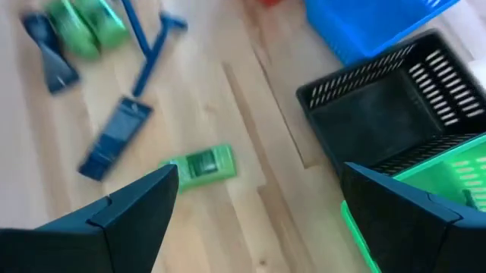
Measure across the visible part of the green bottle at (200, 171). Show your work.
Real span ≈ 3.4 cm
Endpoints: (194, 152), (204, 183)
Span in the image = √((204 - 194)² + (183 - 152)²) = 33 px
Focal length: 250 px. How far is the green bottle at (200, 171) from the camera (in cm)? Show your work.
Distance = focal length · real span / span in the image = 250 · 3.4 / 33 = 25.8 cm
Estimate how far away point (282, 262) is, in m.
0.26
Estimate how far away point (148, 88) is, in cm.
31.0
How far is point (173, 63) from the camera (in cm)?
31.5
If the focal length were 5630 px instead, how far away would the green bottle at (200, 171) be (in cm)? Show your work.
Distance = focal length · real span / span in the image = 5630 · 3.4 / 33 = 580.1 cm
